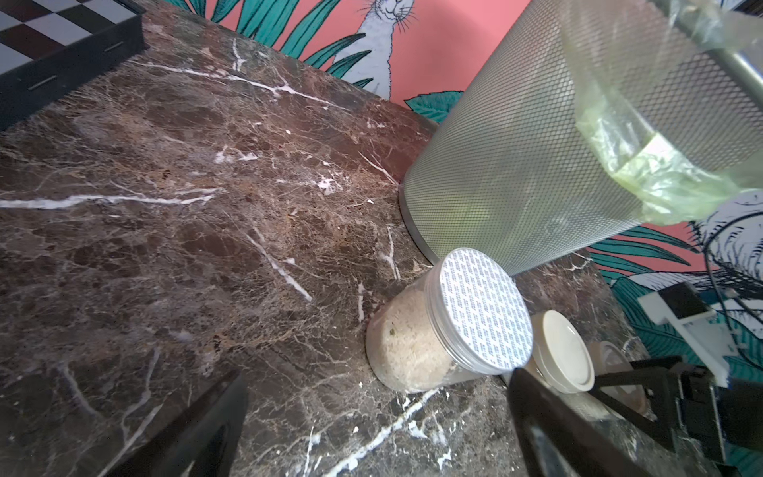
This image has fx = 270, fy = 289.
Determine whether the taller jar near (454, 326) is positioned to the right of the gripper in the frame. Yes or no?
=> Yes.
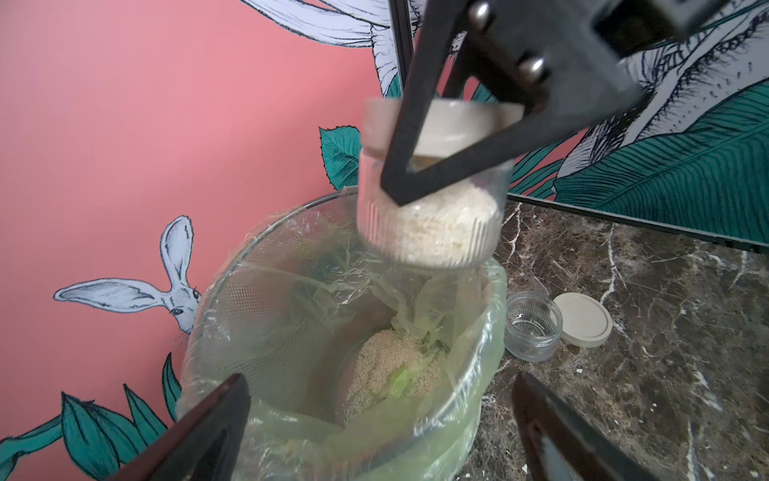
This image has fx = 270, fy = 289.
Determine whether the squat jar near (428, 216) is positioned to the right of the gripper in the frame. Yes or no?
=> Yes.
